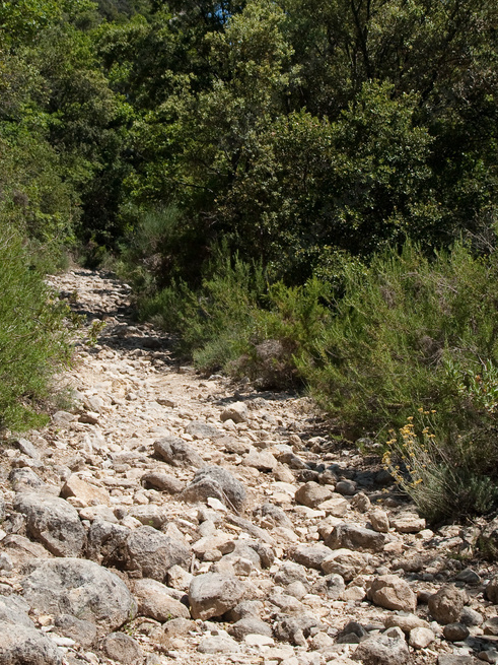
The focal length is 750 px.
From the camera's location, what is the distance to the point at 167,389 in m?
8.71

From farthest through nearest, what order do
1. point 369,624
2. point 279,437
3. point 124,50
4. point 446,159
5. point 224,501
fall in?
point 124,50 → point 446,159 → point 279,437 → point 224,501 → point 369,624

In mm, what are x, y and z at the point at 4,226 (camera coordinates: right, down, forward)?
(-2474, -1068, 7457)

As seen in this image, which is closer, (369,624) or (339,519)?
(369,624)

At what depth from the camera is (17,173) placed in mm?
12076

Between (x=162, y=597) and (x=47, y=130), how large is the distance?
18.0 m

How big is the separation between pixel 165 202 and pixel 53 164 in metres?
5.46

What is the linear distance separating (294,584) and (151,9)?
18321 millimetres

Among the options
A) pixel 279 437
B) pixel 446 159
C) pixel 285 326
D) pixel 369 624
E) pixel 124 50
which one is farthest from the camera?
pixel 124 50

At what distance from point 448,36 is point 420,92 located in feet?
3.25

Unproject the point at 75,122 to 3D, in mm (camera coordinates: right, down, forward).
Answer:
(-5537, -6692, 23231)

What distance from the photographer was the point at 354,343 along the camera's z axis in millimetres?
7351

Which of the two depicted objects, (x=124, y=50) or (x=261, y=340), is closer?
(x=261, y=340)

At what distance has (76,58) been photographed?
80.3ft

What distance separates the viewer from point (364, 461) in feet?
20.9

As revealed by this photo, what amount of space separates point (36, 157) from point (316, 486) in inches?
483

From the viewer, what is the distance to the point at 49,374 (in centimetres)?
631

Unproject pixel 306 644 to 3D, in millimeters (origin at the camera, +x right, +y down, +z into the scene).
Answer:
(269, 1443, 3630)

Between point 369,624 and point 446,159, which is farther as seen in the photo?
point 446,159

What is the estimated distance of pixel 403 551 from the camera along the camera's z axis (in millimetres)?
4707

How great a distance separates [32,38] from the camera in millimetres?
13083

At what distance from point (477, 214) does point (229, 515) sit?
240 inches

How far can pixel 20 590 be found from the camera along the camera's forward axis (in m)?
3.41
